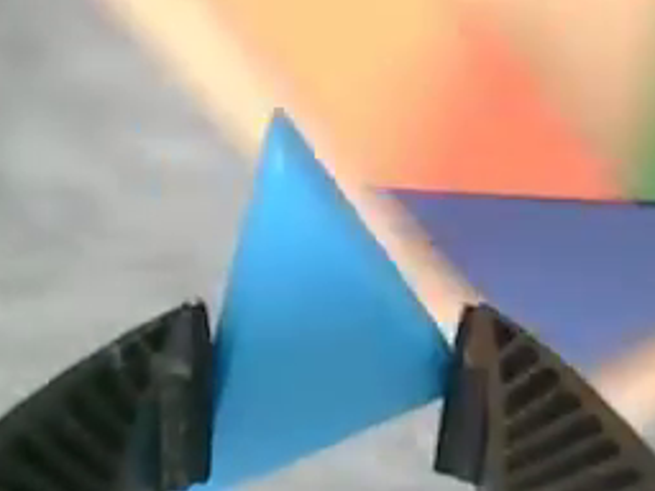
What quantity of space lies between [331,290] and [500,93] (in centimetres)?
5.9

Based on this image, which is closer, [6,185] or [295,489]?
[6,185]

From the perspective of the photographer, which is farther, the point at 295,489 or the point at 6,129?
the point at 295,489

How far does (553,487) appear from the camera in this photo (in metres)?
0.10

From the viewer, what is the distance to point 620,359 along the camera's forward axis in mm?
194

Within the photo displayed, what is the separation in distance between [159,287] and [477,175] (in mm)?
54

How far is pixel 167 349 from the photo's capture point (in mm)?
114

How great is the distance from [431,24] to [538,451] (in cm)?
7.5

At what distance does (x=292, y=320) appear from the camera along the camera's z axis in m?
0.12

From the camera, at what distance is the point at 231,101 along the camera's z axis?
0.551 ft

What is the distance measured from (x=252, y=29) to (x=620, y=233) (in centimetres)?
6.5

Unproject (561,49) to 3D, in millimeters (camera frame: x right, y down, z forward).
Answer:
(33, -28, 165)

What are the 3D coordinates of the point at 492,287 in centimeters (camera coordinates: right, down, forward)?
(2.6, 0.7, 18.6)

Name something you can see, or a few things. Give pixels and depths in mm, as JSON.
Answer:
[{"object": "blue triangle", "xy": [308, 364], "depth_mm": 124}]

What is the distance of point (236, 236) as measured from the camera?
0.601 ft

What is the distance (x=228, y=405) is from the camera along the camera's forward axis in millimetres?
123

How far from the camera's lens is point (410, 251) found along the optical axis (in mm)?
182
